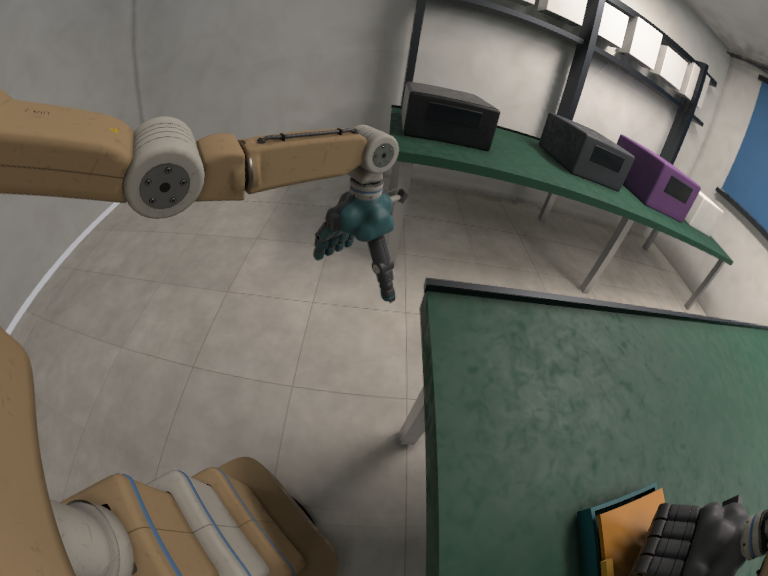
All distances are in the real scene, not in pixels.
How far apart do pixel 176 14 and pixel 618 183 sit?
3959 mm

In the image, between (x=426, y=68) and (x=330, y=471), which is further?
(x=426, y=68)

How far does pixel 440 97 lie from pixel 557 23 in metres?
1.767

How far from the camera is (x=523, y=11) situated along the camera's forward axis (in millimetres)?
1558

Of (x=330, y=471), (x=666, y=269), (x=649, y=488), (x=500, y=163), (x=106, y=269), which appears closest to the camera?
(x=649, y=488)

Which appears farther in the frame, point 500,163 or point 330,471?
point 500,163

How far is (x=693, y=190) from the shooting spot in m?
1.392

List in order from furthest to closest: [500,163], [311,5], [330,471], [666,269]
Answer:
[666,269] > [311,5] > [500,163] > [330,471]

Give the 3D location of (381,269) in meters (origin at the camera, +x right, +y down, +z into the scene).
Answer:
(-0.005, -0.035, 0.573)

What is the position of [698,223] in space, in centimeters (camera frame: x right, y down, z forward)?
(284.4, -58.3, 162.4)

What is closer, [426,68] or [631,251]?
[426,68]

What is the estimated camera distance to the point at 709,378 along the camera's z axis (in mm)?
508

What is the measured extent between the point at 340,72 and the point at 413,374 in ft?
7.840

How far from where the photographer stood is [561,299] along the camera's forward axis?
2.075 ft

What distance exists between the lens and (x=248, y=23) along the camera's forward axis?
5.563 ft

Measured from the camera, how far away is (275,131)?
8.073 feet

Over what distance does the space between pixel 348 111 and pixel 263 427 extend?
2.479 m

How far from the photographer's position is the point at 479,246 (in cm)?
215.2

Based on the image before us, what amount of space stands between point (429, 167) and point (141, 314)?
2618 millimetres

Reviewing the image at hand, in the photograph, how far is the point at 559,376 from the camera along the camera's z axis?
1.645 ft

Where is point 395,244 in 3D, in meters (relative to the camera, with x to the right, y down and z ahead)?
(0.066, -0.250, 1.726)

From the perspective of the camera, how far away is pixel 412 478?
3.279 ft

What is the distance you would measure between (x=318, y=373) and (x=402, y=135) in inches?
50.66
